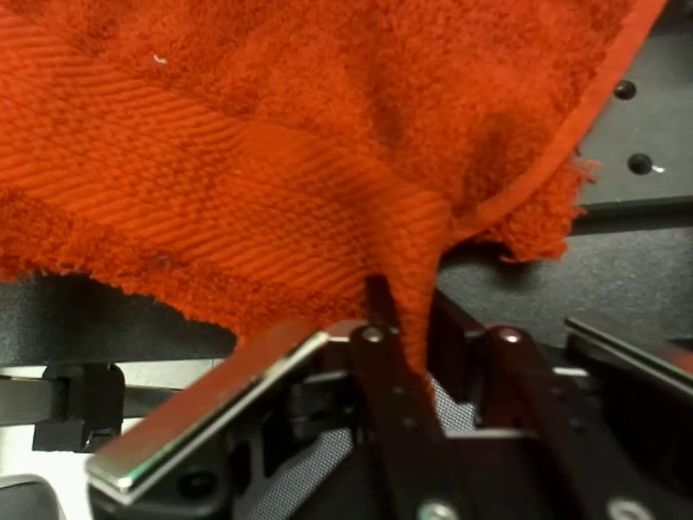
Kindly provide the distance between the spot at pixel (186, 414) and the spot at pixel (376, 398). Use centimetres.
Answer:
3.5 cm
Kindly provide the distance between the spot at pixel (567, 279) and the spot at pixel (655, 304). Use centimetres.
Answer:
2.7 cm
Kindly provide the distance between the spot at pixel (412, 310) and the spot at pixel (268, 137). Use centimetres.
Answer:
7.3 cm
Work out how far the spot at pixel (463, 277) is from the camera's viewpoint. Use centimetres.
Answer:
18.2 cm
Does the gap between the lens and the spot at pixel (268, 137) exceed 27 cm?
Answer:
no
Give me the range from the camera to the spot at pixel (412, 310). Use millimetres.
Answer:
152 mm
